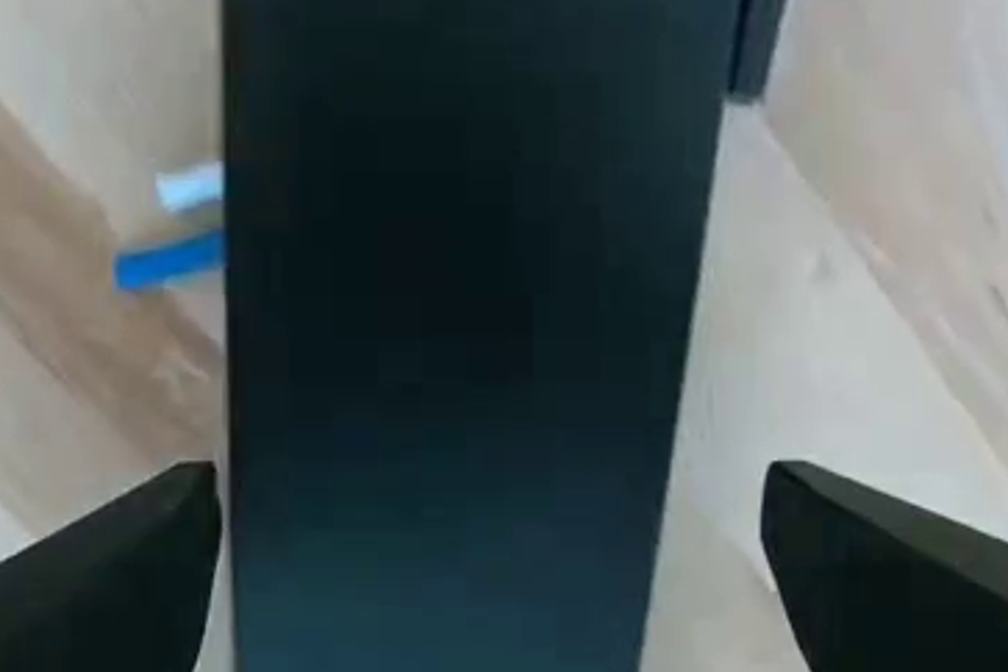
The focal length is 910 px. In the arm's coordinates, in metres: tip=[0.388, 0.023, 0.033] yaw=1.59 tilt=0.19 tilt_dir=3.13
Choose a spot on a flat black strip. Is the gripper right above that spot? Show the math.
Flat black strip: at (465, 351)
Spot straight below the gripper: (487, 440)
Offset right in the image ≈ -0.004 m
Offset up in the image ≈ 0.014 m
Image right, in the arm's axes = (cos(yaw), sin(yaw)) = (cos(1.59), sin(1.59)) = (-0.019, 1.000)
Image up, in the arm's axes = (-sin(yaw), cos(yaw)) = (-1.000, -0.019)
Move = offset right * image right + offset up * image up = -0.004 * (-0.019, 1.000) + 0.014 * (-1.000, -0.019) = (-0.014, -0.004) m
Target = tip + move = (0.388, 0.023) + (-0.014, -0.004) = (0.374, 0.019) m
Distance to move = sqrt((-0.014)^2 + (-0.004)^2) = 0.015 m
Lined up (within 0.02 m)? 0.015 < 0.02, so yes
